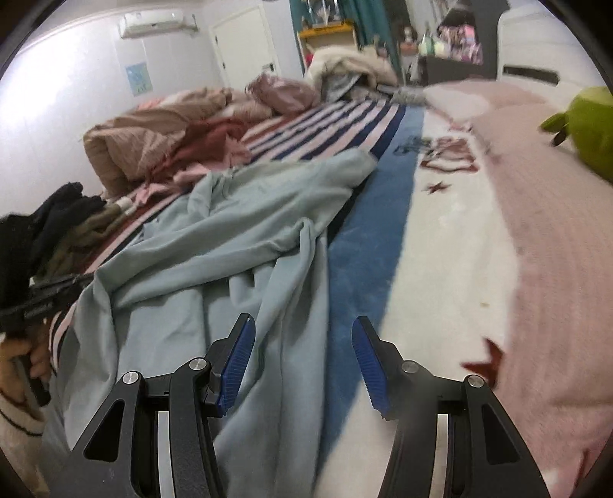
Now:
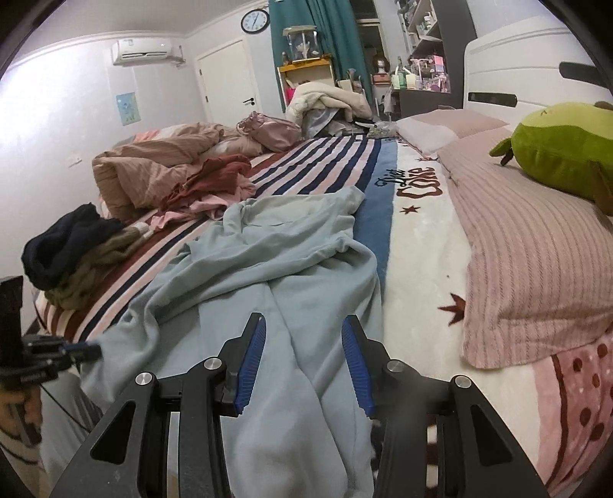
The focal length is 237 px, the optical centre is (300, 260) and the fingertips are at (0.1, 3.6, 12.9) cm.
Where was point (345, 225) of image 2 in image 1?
[328, 203]
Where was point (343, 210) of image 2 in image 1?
[331, 180]
